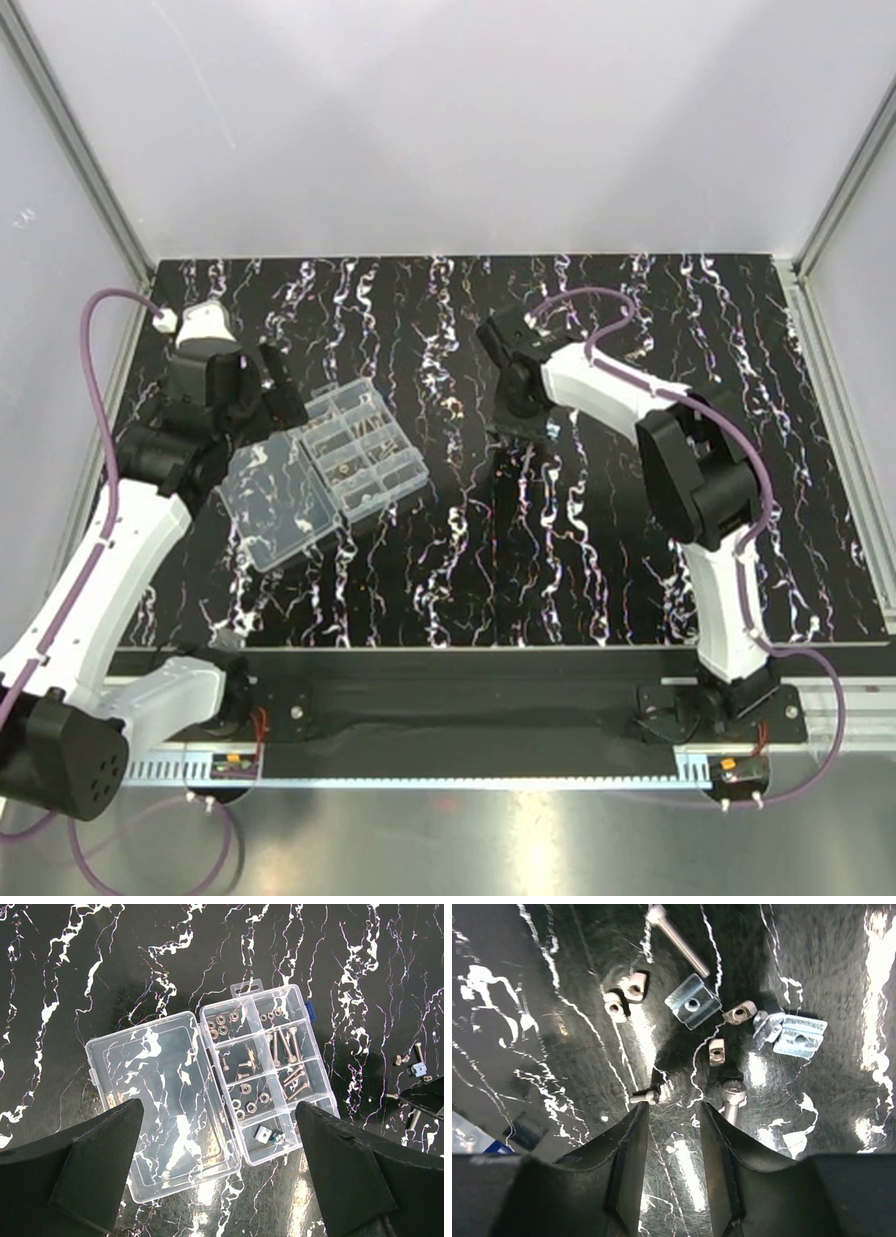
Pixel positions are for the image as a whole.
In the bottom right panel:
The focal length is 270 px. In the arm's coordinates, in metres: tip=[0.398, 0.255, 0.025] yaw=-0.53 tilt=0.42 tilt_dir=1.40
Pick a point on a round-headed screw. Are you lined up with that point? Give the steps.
Round-headed screw: pixel (732, 1094)
Where the gripper would land: (677, 1095)
Offset right in the picture: about 0.030 m
Offset up in the picture: about 0.010 m
Picture right, in the arm's axes = (cos(yaw), sin(yaw)) = (cos(-0.53), sin(-0.53)) = (0.863, -0.506)
Picture up, in the arm's axes = (-sin(yaw), cos(yaw)) = (0.506, 0.863)
Move = offset right * picture right + offset up * picture up = 0.030 * (0.863, -0.506) + 0.010 * (0.506, 0.863) = (0.031, -0.007) m
Goal = tip + move = (0.398, 0.255) + (0.031, -0.007) = (0.429, 0.248) m
Length of the move = sqrt(0.031^2 + (-0.007)^2) = 0.032 m
Lined up (within 0.02 m)? 0.032 >= 0.02, so no
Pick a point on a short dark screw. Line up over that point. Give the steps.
Short dark screw: pixel (645, 1097)
Where the gripper would land: (677, 1095)
Offset right in the picture: about -0.018 m
Offset up in the picture: about 0.000 m
Picture right, in the arm's axes = (cos(yaw), sin(yaw)) = (cos(-0.53), sin(-0.53)) = (0.863, -0.506)
Picture up, in the arm's axes = (-sin(yaw), cos(yaw)) = (0.506, 0.863)
Move = offset right * picture right + offset up * picture up = -0.018 * (0.863, -0.506) + 0.000 * (0.506, 0.863) = (-0.016, 0.009) m
Goal = tip + move = (0.398, 0.255) + (-0.016, 0.009) = (0.382, 0.264) m
Length of the move = sqrt((-0.016)^2 + 0.009^2) = 0.018 m
Already lined up (within 0.02 m)? 0.018 < 0.02, so yes
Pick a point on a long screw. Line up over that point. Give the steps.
Long screw: pixel (675, 937)
Where the gripper would land: (677, 1095)
Offset right in the picture: about 0.001 m
Offset up in the picture: about 0.084 m
Picture right, in the arm's axes = (cos(yaw), sin(yaw)) = (cos(-0.53), sin(-0.53)) = (0.863, -0.506)
Picture up, in the arm's axes = (-sin(yaw), cos(yaw)) = (0.506, 0.863)
Move = offset right * picture right + offset up * picture up = 0.001 * (0.863, -0.506) + 0.084 * (0.506, 0.863) = (0.043, 0.072) m
Goal = tip + move = (0.398, 0.255) + (0.043, 0.072) = (0.441, 0.327) m
Length of the move = sqrt(0.043^2 + 0.072^2) = 0.084 m
Already lined up (within 0.02 m)? 0.084 >= 0.02, so no
